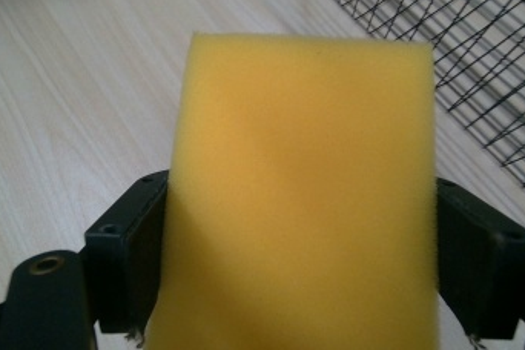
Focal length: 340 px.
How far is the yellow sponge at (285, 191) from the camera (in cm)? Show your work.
Physical size: about 6.8 cm
Edges: (168, 191), (435, 191)
Apparent size = 435 - 168 = 267 px
Distance from the camera = focal length * physical size / apparent size = 340 * 6.8 / 267 = 8.7 cm
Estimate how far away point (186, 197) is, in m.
0.084
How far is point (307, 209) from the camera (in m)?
0.082
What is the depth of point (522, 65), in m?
0.189
